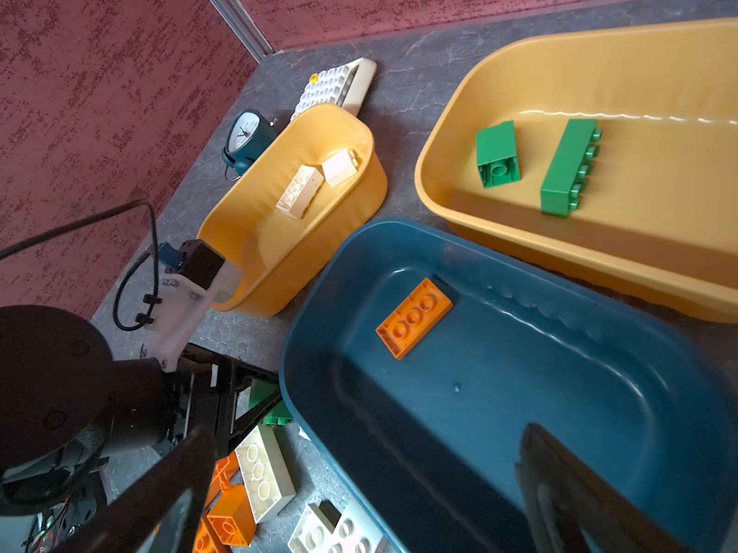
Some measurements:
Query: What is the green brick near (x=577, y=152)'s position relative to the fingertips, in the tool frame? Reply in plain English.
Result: Should be 0.159 metres right, 0.059 metres up and 0.182 metres forward.
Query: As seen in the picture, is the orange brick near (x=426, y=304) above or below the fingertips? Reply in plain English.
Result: In the picture, the orange brick near (x=426, y=304) is above the fingertips.
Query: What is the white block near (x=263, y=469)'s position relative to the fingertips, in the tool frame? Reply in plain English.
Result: Should be 0.087 metres left, 0.179 metres down and 0.108 metres forward.
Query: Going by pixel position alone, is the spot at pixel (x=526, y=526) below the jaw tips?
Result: Yes.
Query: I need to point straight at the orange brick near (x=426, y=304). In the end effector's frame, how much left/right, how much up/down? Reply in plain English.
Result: The in-plane displacement from the gripper axis to the orange brick near (x=426, y=304) amounts to 0.055 metres right and 0.056 metres down.
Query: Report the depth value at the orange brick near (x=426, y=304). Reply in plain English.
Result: Close to 0.268 metres.
